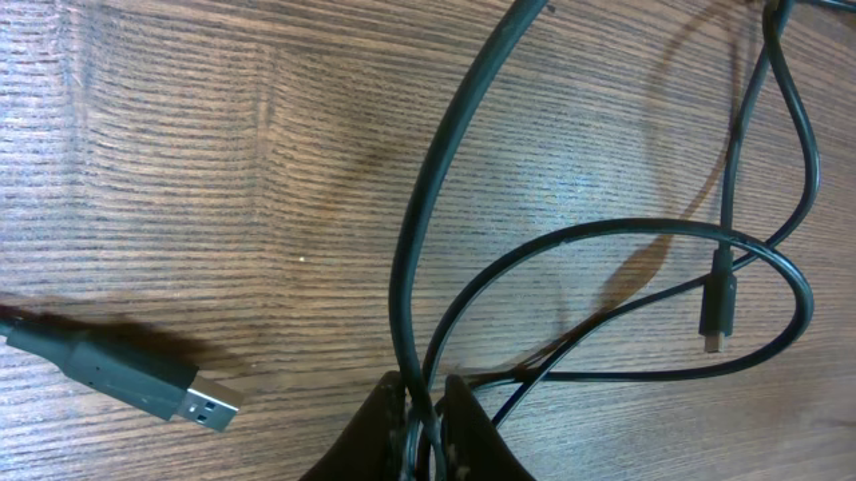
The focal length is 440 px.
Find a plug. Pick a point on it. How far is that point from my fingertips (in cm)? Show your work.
Where the fingertips would meet: pixel (424, 395), depth ~ 9.5 cm
Plug: pixel (143, 378), depth ~ 9.8 cm
Ahead = object depth - fingertip depth = 9.8 - 9.5 = 0.3 cm
Right of the fingertips ~ -6.4 cm
Down from the fingertips ~ -0.3 cm
Distance = sqrt(ahead**2 + right**2 + down**2) = sqrt(0.3**2 + (-6.4)**2 + (-0.3)**2) = 6.4 cm
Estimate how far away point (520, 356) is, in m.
0.16
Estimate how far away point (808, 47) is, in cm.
18.0
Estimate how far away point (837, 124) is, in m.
0.20
